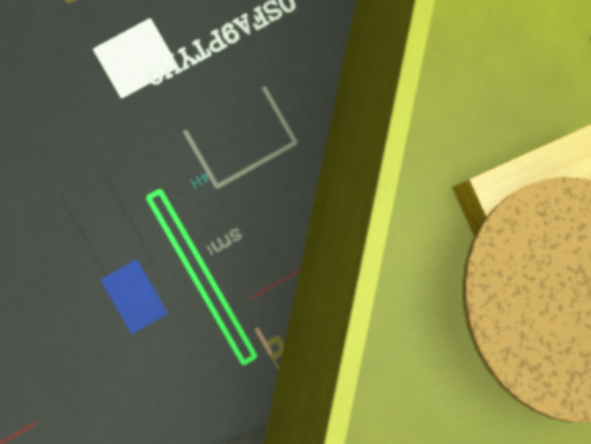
Q1. For this image, determine the depth of the spot at pixel (503,194). No need to be exact. Say it as you would aloud.
A1. fifty-five centimetres

Q2. Find the distance between the spot at pixel (345,125) and the camera. No need to be exact. Say it as you would aloud.
A2. fifty-one centimetres

Q3. What's the 3D distance the coaster at (574,299) to the spot at pixel (503,194)? No need to be exact. Say it as you would aloud.
A3. five centimetres

Q4. Quick one: depth of the spot at pixel (518,98)? No need to be exact. Say it as you would aloud.
A4. fifty-nine centimetres

